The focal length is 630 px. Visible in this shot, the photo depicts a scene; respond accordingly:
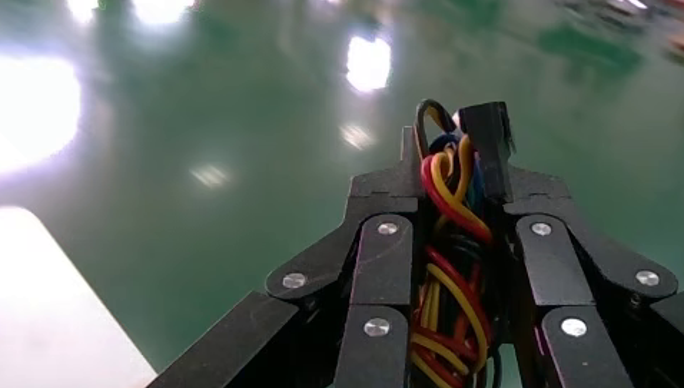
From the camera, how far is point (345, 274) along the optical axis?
110mm

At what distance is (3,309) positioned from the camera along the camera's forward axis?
946mm

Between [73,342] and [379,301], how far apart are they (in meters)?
0.913

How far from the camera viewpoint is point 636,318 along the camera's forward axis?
0.096 meters

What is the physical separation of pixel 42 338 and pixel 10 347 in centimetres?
3.7

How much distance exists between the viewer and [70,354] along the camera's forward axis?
89.4 centimetres

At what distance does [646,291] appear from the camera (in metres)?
0.095

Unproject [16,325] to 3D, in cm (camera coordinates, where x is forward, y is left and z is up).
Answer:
(92.5, 44.5, -17.9)

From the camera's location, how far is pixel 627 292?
3.82 inches

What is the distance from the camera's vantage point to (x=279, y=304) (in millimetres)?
100

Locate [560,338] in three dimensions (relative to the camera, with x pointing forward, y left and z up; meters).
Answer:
(0.087, -0.031, -0.020)

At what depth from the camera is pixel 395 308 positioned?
9.6 cm

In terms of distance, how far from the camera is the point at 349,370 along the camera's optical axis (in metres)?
0.084

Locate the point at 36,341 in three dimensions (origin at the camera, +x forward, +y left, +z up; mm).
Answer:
(907, 409, -197)
